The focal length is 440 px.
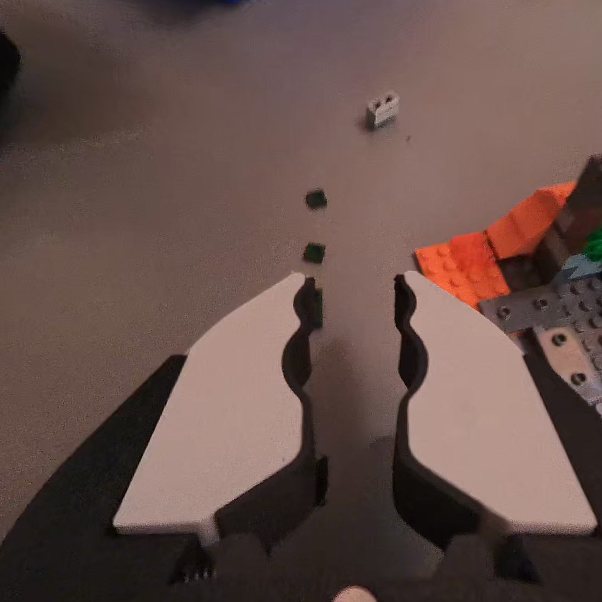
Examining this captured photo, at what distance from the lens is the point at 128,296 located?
0.645 ft

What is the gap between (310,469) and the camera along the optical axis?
0.073 metres

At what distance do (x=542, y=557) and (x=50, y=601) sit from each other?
0.063m

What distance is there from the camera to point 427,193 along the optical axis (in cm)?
20.7

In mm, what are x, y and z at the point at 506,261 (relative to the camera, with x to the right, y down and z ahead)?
(90, -17, 181)

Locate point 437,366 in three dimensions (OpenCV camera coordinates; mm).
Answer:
(29, 14, 88)

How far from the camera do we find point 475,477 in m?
0.065

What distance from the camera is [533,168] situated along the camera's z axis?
0.679ft

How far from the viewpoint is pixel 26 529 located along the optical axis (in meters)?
0.067

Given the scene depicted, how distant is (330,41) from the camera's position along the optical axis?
26.6 centimetres

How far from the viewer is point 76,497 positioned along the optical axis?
0.070 meters

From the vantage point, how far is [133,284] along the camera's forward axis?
0.654ft

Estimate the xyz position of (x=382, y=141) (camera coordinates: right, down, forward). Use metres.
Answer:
(0.044, -0.082, 0.225)
